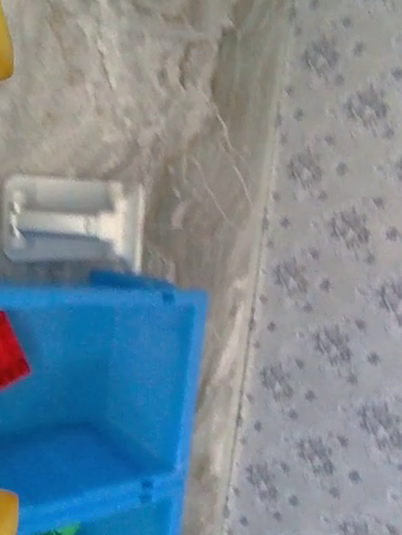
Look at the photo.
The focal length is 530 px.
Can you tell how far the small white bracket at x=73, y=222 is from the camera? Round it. 0.38 m
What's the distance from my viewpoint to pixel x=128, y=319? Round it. 0.46 m
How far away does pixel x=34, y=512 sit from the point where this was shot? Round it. 0.33 m
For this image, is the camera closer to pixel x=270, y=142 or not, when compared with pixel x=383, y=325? no
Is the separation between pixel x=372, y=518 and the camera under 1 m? yes
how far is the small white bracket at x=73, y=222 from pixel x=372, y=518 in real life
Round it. 0.38 m
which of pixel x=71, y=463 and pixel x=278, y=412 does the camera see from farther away pixel x=278, y=412
